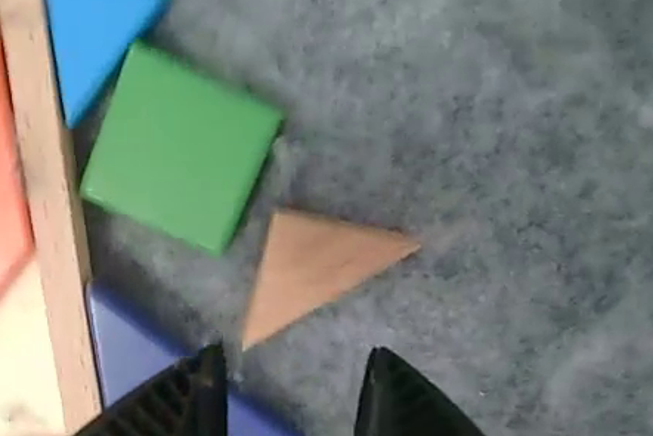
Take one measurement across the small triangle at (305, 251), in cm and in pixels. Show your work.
Actual size ≈ 2.5 cm
Edges: (282, 210), (334, 300)
Apparent size = √((334 − 282)² + (300 − 210)²) = 104 px
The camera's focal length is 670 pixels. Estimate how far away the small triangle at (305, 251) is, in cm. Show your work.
Depth = focal length × actual size ÷ apparent size = 670 × 2.5 ÷ 104 = 16.1 cm
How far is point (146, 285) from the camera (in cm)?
16.8
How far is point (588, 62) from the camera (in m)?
0.153
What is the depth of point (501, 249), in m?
0.164
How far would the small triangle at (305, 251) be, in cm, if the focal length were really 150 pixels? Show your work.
Depth = focal length × actual size ÷ apparent size = 150 × 2.5 ÷ 104 = 3.6 cm
